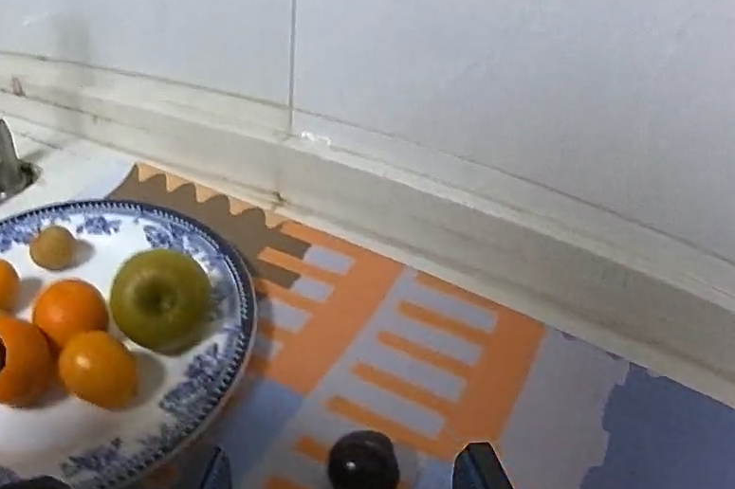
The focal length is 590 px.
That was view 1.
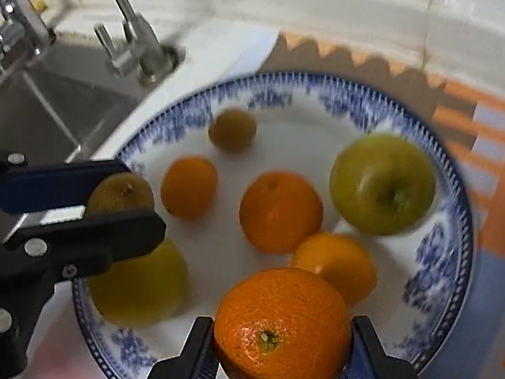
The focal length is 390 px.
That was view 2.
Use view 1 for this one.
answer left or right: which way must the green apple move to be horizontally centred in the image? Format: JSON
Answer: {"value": "right"}
